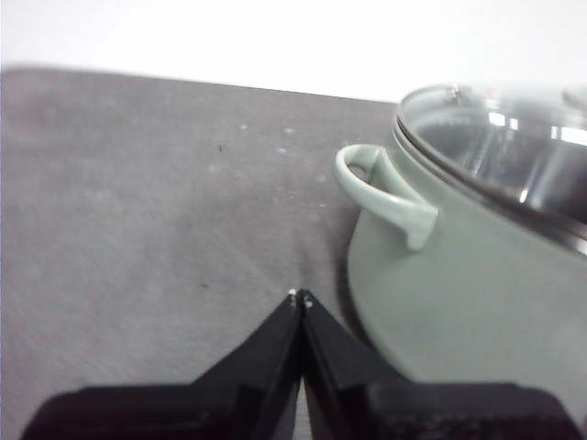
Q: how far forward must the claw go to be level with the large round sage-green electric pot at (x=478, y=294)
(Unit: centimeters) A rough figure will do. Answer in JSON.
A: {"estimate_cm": 5}
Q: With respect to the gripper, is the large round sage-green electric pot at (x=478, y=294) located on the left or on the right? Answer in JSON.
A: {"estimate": "right"}
